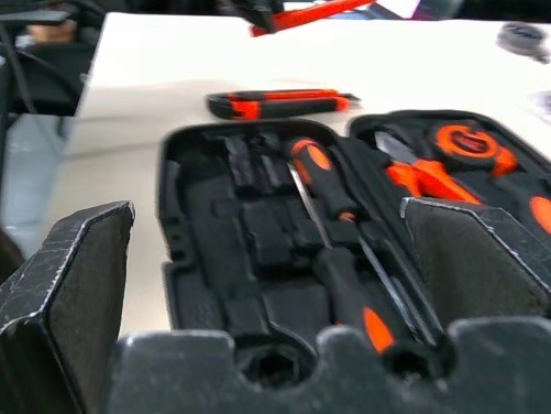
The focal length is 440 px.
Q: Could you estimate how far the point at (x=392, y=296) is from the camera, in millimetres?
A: 243
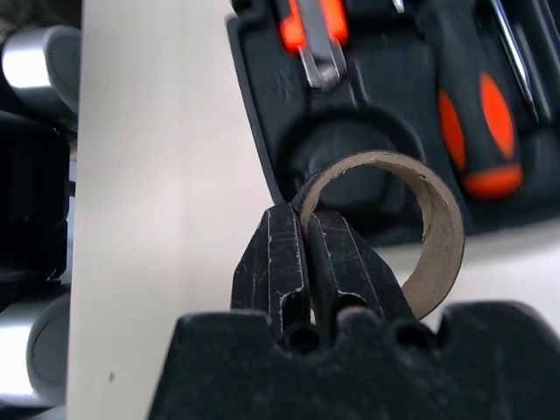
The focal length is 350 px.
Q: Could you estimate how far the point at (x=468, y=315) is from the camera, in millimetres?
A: 60
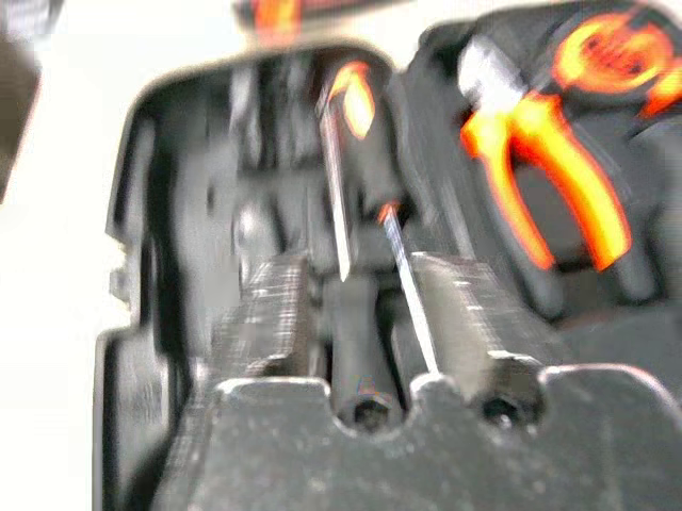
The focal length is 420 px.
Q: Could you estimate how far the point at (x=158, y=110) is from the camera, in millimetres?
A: 222
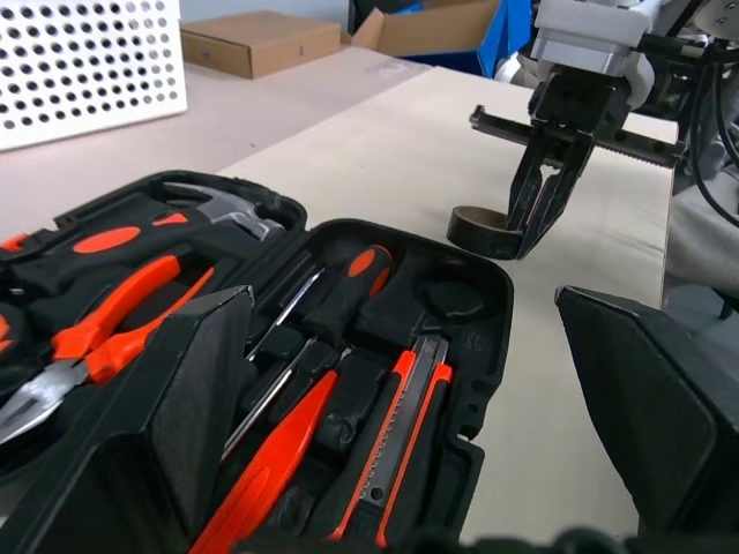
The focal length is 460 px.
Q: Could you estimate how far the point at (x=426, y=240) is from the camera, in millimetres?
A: 306
